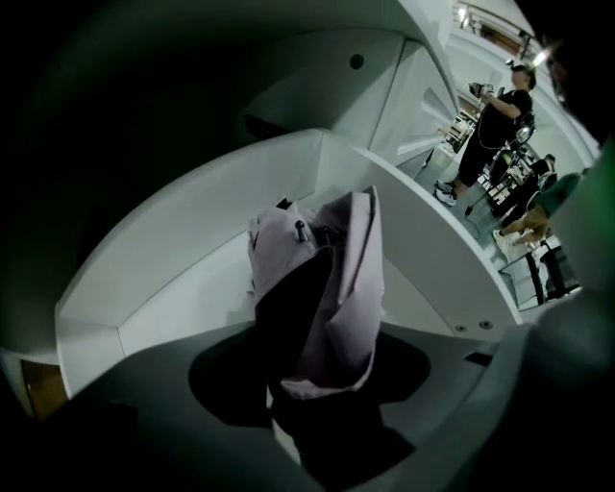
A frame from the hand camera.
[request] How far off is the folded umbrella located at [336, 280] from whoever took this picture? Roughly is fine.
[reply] 8 cm.
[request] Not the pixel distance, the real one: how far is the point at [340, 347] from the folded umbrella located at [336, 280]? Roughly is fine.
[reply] 4 cm.
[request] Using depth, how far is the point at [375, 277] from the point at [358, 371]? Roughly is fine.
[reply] 6 cm.
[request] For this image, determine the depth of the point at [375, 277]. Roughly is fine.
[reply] 7 cm.
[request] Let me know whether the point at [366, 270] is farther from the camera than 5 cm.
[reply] Yes.
